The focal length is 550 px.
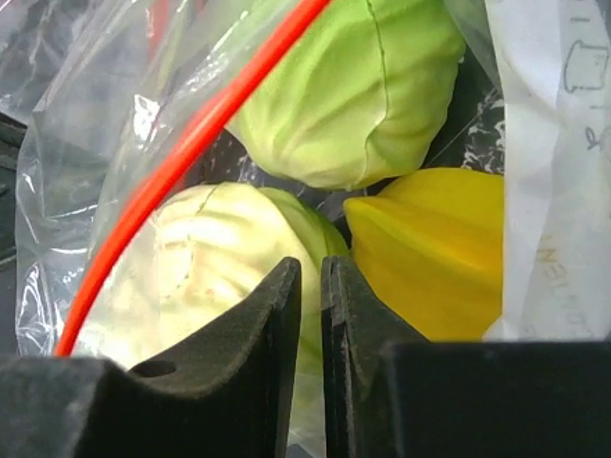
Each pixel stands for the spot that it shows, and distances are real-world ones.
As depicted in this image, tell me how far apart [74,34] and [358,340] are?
380mm

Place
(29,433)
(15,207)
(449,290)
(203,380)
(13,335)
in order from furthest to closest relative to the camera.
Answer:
(13,335)
(15,207)
(449,290)
(203,380)
(29,433)

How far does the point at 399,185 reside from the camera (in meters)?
0.189

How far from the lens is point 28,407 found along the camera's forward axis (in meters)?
0.033

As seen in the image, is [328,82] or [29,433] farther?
[328,82]

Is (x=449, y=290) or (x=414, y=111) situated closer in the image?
(x=449, y=290)

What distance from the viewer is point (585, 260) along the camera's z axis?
12.0 cm

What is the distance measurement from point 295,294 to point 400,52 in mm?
86

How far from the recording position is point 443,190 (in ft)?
0.559

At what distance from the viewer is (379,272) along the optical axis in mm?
173

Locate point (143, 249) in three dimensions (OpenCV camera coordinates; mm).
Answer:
(-52, 6, 181)

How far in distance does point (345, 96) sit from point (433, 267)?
0.060 meters

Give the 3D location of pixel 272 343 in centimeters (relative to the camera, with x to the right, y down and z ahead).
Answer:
(-0.6, 2.2, 10.8)

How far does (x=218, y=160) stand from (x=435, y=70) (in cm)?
14.6

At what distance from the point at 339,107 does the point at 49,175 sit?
96 millimetres

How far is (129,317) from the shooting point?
174mm

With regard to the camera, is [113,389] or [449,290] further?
[449,290]

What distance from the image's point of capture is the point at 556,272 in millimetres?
120

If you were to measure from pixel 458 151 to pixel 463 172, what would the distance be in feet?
0.159

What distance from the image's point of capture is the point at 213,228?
0.569 feet

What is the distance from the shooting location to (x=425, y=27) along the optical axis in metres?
0.173

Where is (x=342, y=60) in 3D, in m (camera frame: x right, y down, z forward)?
(0.011, -0.052, 0.166)

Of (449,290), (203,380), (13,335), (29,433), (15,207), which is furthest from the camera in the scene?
(13,335)
